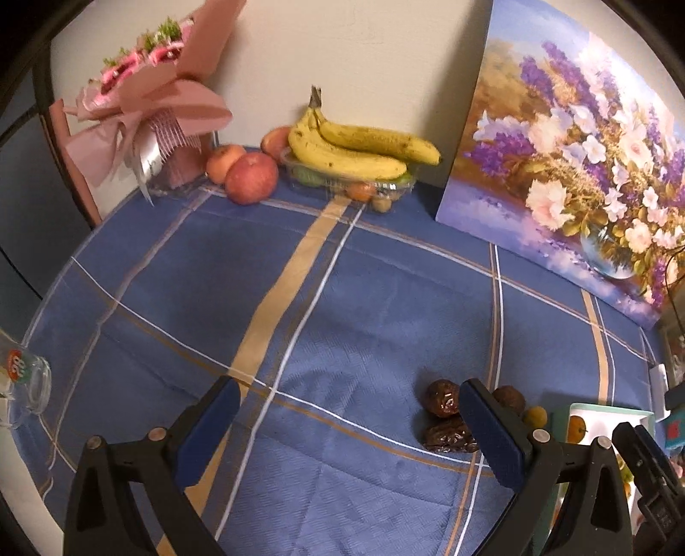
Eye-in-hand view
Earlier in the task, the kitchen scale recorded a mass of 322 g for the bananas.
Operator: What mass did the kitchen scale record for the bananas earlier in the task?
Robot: The kitchen scale recorded a mass of 322 g.
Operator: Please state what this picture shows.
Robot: The picture shows a robot gripper above a table with a blue cloth, on which fruit, a wrapped bouquet and several other items are arranged.
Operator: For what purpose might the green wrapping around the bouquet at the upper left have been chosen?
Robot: The wrapping around the bouquet is pink rather than green, and its purpose cannot be determined from the photo.
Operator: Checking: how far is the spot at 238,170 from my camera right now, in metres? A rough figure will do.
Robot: 0.30 m.
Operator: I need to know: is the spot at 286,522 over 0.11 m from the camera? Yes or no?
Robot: Yes.
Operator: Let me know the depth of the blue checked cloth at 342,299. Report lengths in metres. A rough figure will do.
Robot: 0.26 m.
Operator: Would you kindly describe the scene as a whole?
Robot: A table covered with a blue cloth patterned with white and tan lines stands against a pale wall, and two dark gripper fingers extend into view from the bottom. Along the back are a pink-wrapped bouquet, several reddish fruits, a clear container with bananas, and a painting of flowers. Dark, wrinkled date-like items lie near the right finger, beside a light tray at the lower right and a clear glass at the left edge.
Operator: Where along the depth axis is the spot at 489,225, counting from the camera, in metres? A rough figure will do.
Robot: 0.32 m.
